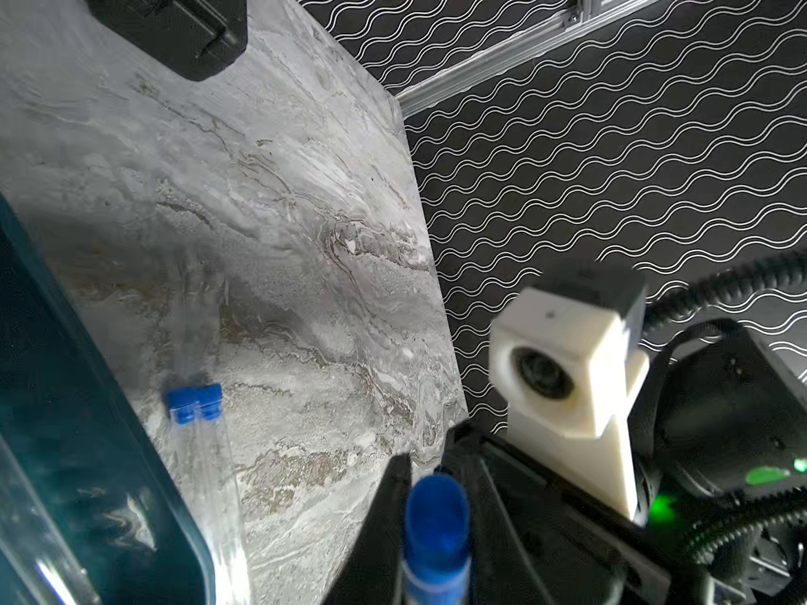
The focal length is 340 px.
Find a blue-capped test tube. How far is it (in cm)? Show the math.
Pixel: (437, 524)
Endpoints: (404, 538), (470, 538)
Apparent size = 470 - 404 = 66 px
Actual size ≈ 1.3 cm
Distance = focal length × actual size / apparent size = 340 × 1.3 / 66 = 6.7 cm
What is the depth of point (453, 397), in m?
0.645
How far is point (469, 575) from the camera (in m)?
0.068
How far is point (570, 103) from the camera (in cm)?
65.4
